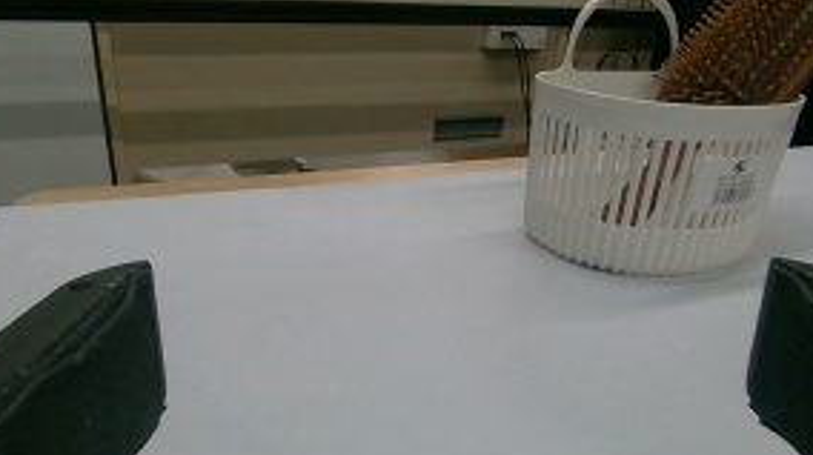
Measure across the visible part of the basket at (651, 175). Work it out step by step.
True span ≈ 14.3 cm
Opposite edges: (535, 95), (772, 181)
Span in the image = √((772 - 535)² + (181 - 95)²) = 252 px
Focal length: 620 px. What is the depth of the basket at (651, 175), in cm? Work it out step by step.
Depth = focal length · true span / span in the image = 620 · 14.3 / 252 = 35.2 cm
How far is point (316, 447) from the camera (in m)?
0.223
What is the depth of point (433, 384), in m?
0.260
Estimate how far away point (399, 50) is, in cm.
154.7
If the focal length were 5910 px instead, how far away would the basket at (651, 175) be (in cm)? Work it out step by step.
Depth = focal length · true span / span in the image = 5910 · 14.3 / 252 = 335.4 cm
